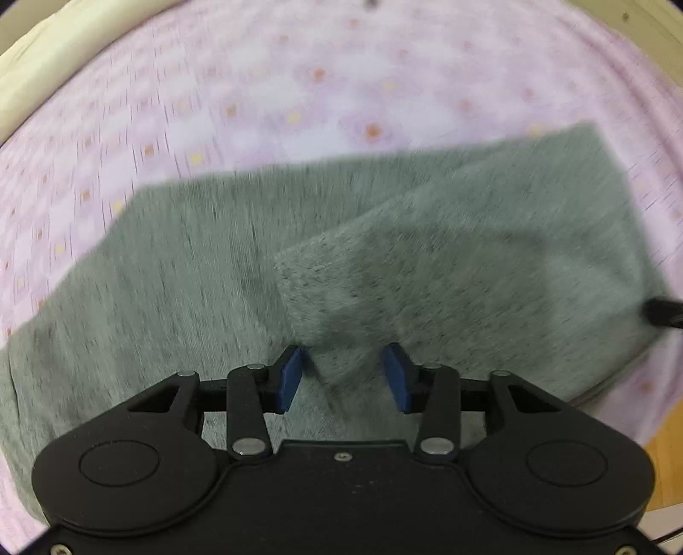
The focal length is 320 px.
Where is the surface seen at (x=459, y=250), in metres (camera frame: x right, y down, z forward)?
(0.063, -0.017, 0.166)

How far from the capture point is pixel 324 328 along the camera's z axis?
0.170 metres

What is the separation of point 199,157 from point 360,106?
0.445 ft

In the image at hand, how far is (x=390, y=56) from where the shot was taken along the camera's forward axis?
0.834ft

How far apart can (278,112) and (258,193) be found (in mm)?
86

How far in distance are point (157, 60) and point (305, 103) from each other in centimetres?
27.5

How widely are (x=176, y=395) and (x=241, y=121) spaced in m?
0.227

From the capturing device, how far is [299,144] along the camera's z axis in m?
0.217

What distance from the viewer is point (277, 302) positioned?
7.01 inches

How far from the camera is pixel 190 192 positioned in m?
0.203

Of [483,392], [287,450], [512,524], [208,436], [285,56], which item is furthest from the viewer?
[285,56]

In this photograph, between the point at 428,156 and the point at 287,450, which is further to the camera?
the point at 428,156

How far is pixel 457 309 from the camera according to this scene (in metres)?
0.160

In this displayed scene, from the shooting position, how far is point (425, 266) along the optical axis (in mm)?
166

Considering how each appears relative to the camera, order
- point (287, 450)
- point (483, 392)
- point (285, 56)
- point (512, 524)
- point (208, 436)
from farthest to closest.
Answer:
1. point (285, 56)
2. point (208, 436)
3. point (483, 392)
4. point (287, 450)
5. point (512, 524)

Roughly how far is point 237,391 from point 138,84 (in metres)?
0.412

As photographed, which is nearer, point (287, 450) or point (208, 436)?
point (287, 450)

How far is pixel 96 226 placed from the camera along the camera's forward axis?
202 mm

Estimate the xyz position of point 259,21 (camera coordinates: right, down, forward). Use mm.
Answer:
(-110, -342, 304)

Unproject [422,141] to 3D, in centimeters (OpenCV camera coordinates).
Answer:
(5.9, -10.5, 21.7)

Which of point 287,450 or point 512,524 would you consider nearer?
point 512,524

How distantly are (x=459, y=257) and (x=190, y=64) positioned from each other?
1.192ft

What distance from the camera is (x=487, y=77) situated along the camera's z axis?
0.248 meters
